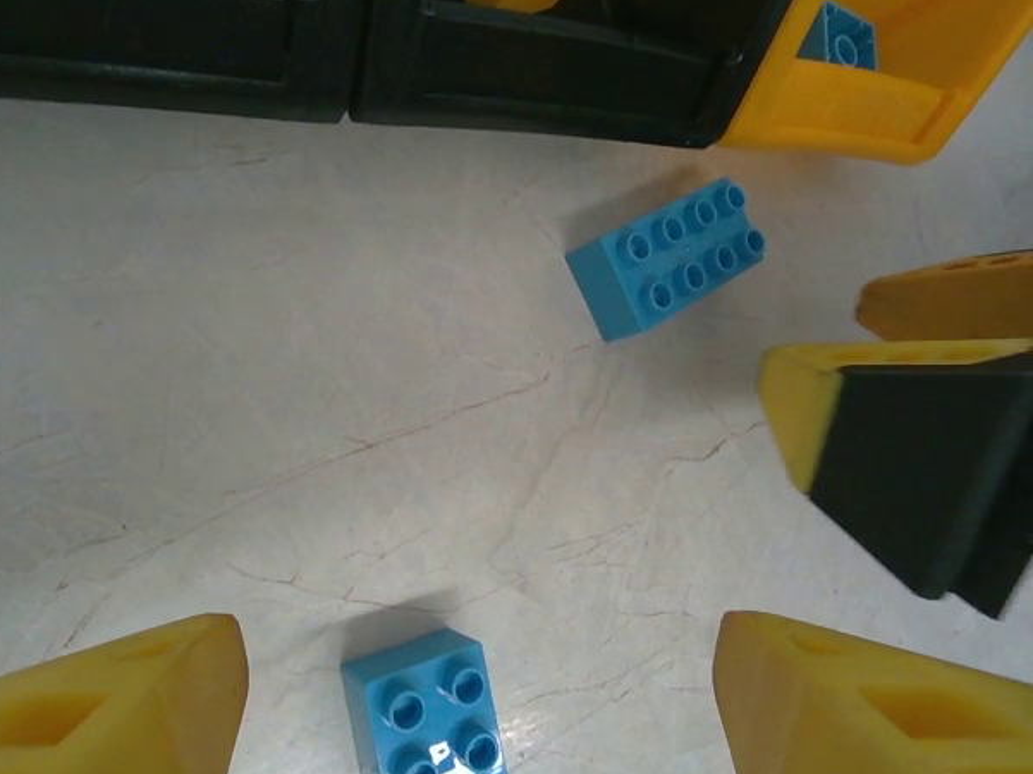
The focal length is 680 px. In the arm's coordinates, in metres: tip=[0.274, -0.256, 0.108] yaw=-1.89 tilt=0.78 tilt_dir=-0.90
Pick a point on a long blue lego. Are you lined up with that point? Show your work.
Long blue lego: at (839, 36)
Spot straight below the gripper: (307, 591)
Offset right in the image ~ 0.191 m
Offset up in the image ~ 0.202 m
Image right, in the arm's axes = (cos(yaw), sin(yaw)) = (cos(-1.89), sin(-1.89)) = (-0.314, -0.949)
Image up, in the arm's axes = (-sin(yaw), cos(yaw)) = (0.949, -0.314)
Move = offset right * image right + offset up * image up = 0.191 * (-0.314, -0.949) + 0.202 * (0.949, -0.314) = (0.132, -0.245) m
Goal = tip + move = (0.274, -0.256) + (0.132, -0.245) = (0.406, -0.501) m
Distance to move = sqrt(0.132**2 + (-0.245)**2) = 0.278 m
Lined up (within 0.02 m)? 0.278 >= 0.02, so no
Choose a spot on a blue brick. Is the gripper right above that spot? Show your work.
Blue brick: at (648, 269)
Spot straight below the gripper: (307, 591)
Offset right in the image ~ 0.096 m
Offset up in the image ~ 0.093 m
Image right, in the arm's axes = (cos(yaw), sin(yaw)) = (cos(-1.89), sin(-1.89)) = (-0.314, -0.949)
Image up, in the arm's axes = (-sin(yaw), cos(yaw)) = (0.949, -0.314)
Move = offset right * image right + offset up * image up = 0.096 * (-0.314, -0.949) + 0.093 * (0.949, -0.314) = (0.058, -0.120) m
Goal = tip + move = (0.274, -0.256) + (0.058, -0.120) = (0.332, -0.376) m
Distance to move = sqrt(0.058**2 + (-0.120)**2) = 0.133 m
Lined up (within 0.02 m)? 0.133 >= 0.02, so no
